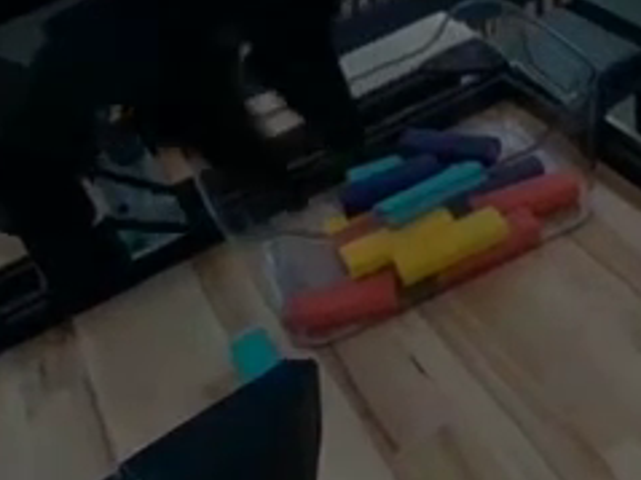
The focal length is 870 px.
> Is the surface at <610, 36> located more distant from the camera compared to the surface at <14, 333>?
Yes.
> Is the surface at <221, 333> located more distant from the camera compared to the surface at <588, 325>?
Yes.
> Is the surface at <178, 258> located more distant from the camera compared to the surface at <610, 470>?
Yes.
> What's the straight distance from the surface at <610, 470> over to the surface at <14, 333>?
432 mm.
